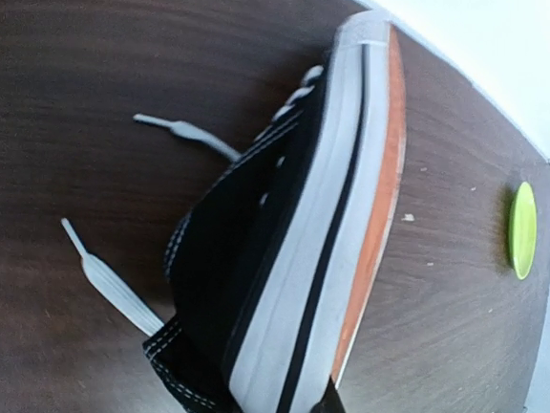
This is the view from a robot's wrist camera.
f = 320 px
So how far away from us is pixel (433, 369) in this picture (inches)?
It's 10.8 inches away.
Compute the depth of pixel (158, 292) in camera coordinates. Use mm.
Estimated at 143 millimeters.
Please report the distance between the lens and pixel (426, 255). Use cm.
Approximately 25.9 centimeters.
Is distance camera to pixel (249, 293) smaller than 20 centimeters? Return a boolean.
true
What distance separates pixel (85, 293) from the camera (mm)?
Maybe 125 millimeters.
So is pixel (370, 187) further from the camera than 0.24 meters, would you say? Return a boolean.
false
